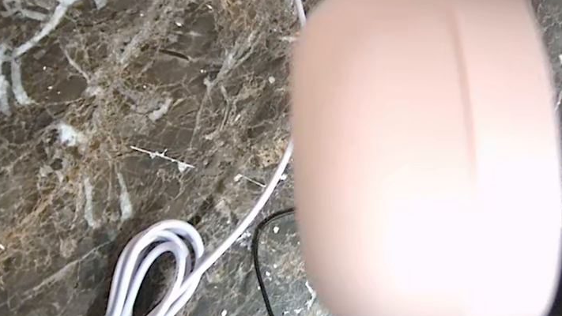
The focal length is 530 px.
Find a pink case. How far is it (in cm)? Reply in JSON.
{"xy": [428, 152], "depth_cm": 5.2}
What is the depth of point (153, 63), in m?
0.303
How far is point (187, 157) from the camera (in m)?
0.300
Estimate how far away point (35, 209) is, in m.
0.262
